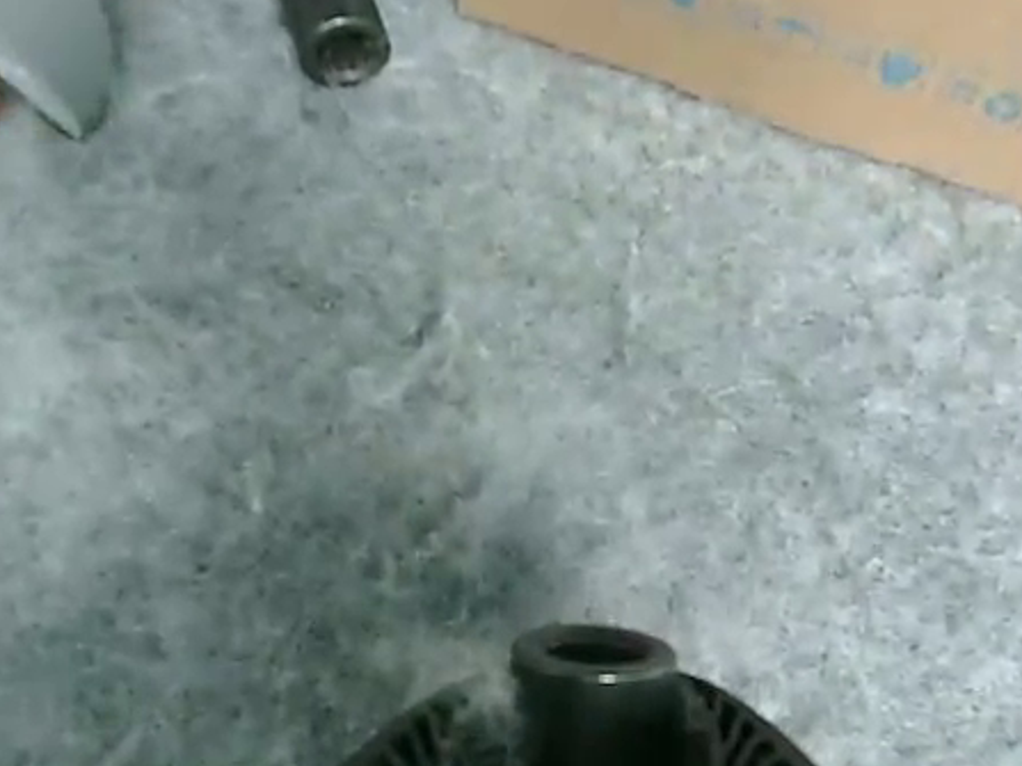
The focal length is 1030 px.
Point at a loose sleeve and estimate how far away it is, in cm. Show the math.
Pixel: (332, 14)
Endpoints: (289, 28), (374, 0)
Span in pixels = √((374 − 289)² + (28 − 0)²) = 89 px
Real span ≈ 1.7 cm
Distance from the camera = focal length × real span ÷ span in pixels = 1030 × 1.7 ÷ 89 = 19.7 cm
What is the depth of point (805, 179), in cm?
22.3
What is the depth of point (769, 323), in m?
0.21
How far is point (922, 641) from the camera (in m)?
0.19
